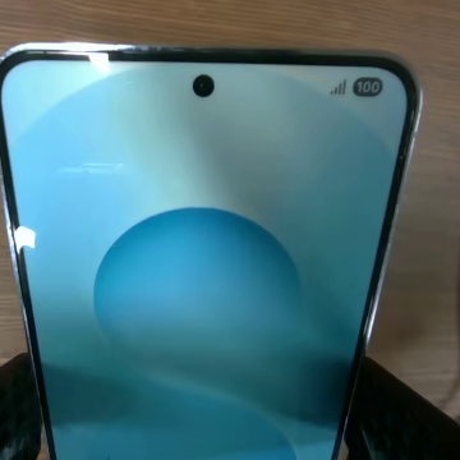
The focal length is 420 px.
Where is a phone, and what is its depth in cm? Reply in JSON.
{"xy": [201, 164], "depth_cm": 7.2}
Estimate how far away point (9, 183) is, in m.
0.073
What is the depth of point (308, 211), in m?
0.076
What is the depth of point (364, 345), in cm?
8.8
